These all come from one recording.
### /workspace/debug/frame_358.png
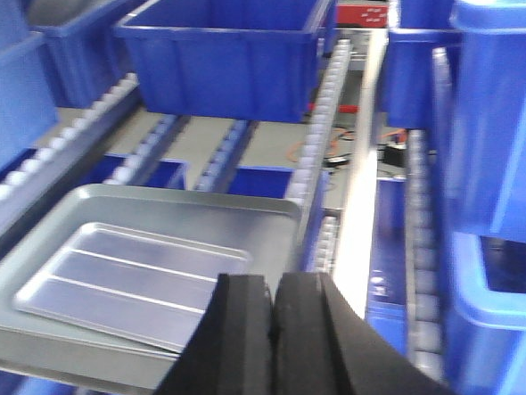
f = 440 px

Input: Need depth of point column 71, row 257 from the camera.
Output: 56.2 cm
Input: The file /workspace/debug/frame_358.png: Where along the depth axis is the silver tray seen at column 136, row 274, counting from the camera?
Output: 53.2 cm
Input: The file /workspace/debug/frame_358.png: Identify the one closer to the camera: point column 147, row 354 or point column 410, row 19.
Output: Point column 147, row 354
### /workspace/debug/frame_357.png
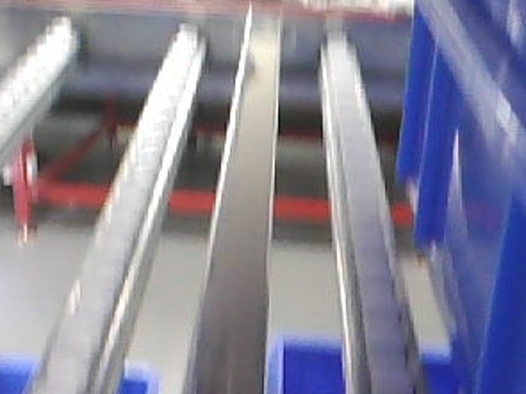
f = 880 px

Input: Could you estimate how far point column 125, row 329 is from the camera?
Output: 53.6 cm
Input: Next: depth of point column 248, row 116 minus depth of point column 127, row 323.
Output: 24.4 cm
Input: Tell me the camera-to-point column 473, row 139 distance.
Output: 47.7 cm
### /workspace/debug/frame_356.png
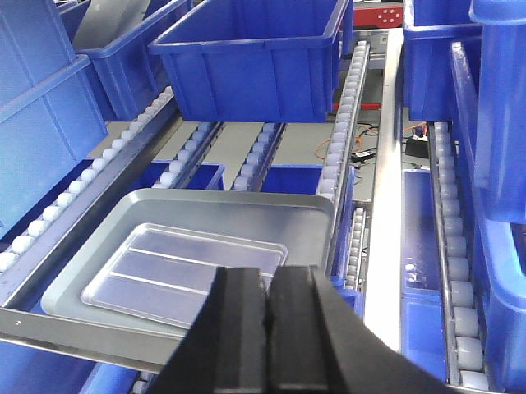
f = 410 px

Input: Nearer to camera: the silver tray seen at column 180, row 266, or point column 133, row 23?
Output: The silver tray seen at column 180, row 266
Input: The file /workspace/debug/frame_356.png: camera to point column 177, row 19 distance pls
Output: 101.6 cm
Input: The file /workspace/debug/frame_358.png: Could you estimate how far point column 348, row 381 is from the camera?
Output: 7.1 cm
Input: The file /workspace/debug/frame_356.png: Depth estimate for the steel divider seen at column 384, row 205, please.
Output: 55.2 cm
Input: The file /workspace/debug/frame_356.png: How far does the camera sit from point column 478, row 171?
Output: 32.6 cm
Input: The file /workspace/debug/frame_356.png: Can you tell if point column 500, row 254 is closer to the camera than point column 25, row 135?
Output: Yes
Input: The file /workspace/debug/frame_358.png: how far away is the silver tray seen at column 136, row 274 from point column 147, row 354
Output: 11.9 cm
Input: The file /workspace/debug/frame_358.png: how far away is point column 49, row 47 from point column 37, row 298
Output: 49.2 cm
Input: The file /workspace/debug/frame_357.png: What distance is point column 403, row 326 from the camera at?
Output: 51.0 cm
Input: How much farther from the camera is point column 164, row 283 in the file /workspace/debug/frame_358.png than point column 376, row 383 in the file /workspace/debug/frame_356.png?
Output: 45.1 cm
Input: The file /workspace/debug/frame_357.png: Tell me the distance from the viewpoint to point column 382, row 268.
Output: 56.4 cm
